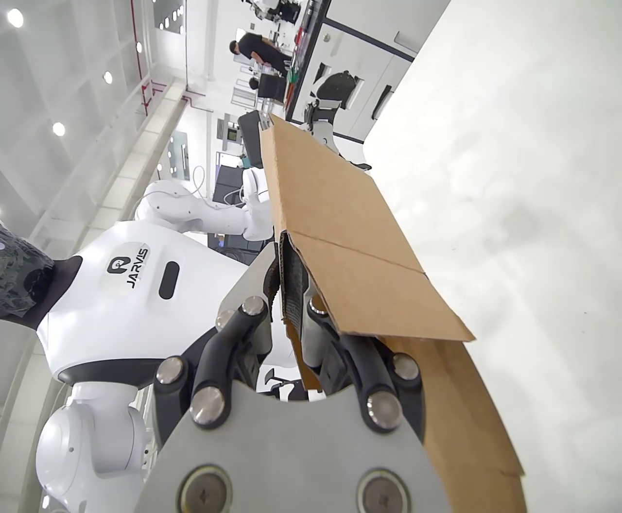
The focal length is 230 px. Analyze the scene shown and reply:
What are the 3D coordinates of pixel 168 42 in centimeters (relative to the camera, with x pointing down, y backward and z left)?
(-467.9, -483.5, 286.4)

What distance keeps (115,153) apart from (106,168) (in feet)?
1.280

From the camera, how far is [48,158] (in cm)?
313.8

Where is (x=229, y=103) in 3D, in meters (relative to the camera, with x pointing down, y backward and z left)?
(-3.755, -5.739, 1.749)

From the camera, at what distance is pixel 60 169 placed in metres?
3.370

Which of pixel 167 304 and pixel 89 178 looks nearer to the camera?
pixel 167 304

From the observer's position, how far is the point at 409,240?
19.67 inches

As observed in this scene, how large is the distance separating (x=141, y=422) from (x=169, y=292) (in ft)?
0.712

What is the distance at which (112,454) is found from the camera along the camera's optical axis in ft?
1.020

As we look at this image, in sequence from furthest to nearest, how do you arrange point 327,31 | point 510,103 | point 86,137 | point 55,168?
1. point 86,137
2. point 55,168
3. point 327,31
4. point 510,103

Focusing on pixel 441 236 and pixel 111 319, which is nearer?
pixel 111 319

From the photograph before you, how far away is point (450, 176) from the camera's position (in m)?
0.419

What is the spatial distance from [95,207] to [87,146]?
1.052 metres

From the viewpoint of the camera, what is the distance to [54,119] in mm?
3076

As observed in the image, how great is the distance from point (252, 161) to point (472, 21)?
1.711 feet

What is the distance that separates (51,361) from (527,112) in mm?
793

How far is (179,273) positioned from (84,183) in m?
4.996

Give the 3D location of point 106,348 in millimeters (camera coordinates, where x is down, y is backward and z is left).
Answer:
(136, -326, 273)

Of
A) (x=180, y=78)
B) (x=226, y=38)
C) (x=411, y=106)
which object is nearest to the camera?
(x=411, y=106)

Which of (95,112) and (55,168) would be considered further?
(95,112)

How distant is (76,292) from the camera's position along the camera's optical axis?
1.139 feet

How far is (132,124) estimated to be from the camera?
474.7 cm

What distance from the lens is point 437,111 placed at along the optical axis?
0.463 metres
